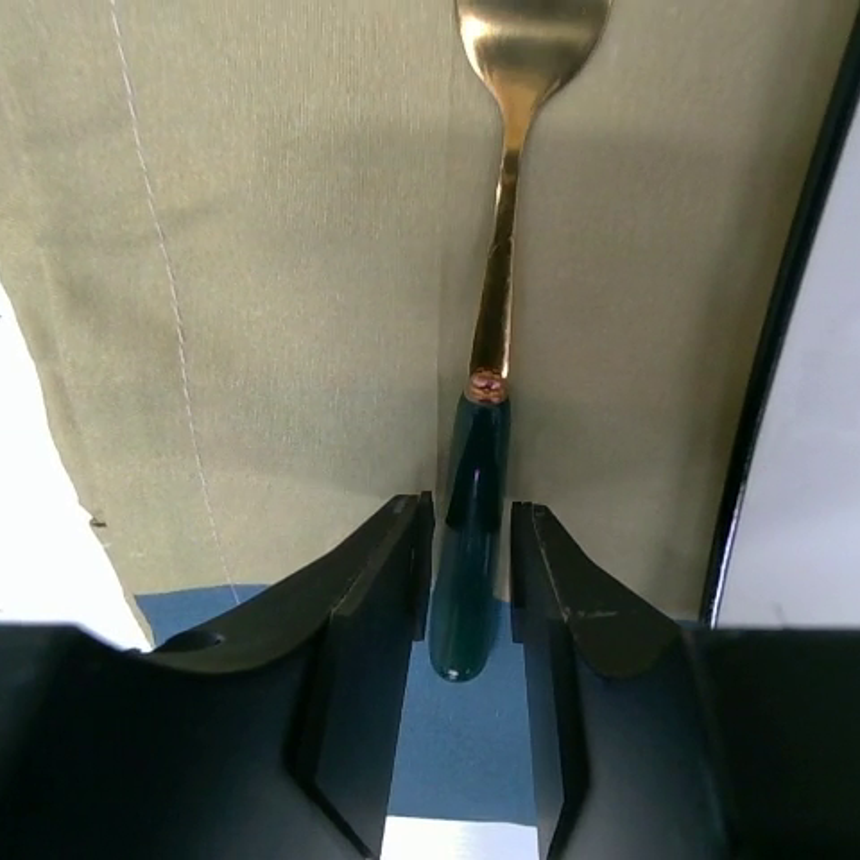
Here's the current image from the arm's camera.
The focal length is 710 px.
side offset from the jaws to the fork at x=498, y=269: Right by 0.7 centimetres
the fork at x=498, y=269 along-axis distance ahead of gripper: 2.1 centimetres
